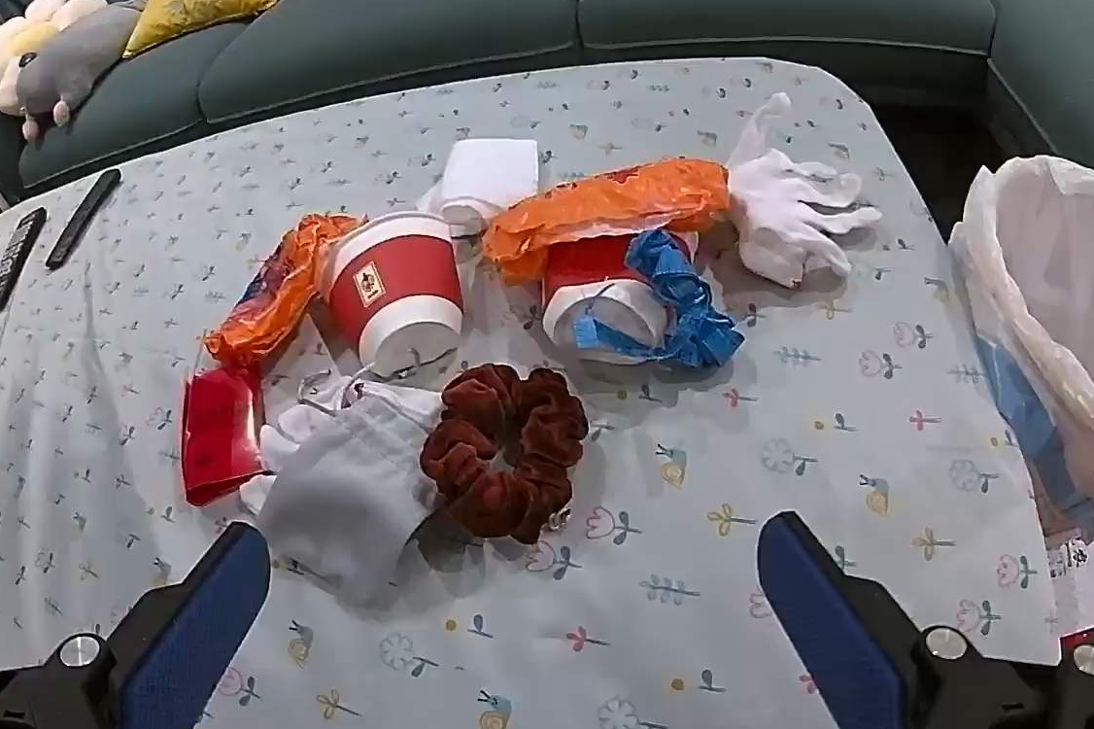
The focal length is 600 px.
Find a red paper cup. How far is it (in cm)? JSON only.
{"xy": [390, 287], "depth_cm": 31.2}
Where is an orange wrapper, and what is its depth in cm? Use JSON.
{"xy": [676, 194], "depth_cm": 28.8}
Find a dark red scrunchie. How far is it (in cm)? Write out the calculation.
Position in the image: (487, 404)
Endpoints: (433, 432), (569, 467)
Apparent span = √((569 - 433)² + (467 - 432)²) = 140 px
True span ≈ 6.0 cm
Depth = focal length × true span / apparent span = 600 × 6.0 / 140 = 25.7 cm
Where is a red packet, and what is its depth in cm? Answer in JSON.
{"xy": [222, 400], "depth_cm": 32.9}
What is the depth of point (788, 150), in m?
0.372
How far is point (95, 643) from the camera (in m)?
0.065
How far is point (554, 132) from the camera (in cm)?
43.7
